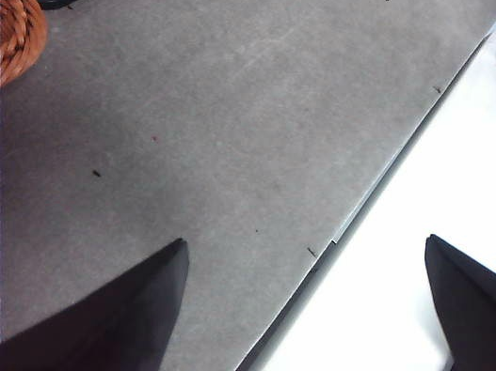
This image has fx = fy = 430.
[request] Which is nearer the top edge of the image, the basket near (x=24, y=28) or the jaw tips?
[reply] The basket near (x=24, y=28) is nearer the top of the image than the jaw tips.
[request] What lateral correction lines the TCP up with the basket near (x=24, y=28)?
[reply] Approximately 14.9 centimetres left.
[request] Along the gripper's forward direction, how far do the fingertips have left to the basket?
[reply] 12.6 centimetres in the pointing direction.
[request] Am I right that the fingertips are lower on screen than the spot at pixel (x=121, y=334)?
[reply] No.
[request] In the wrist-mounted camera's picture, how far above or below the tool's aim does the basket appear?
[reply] Estimate: 5.0 centimetres up.
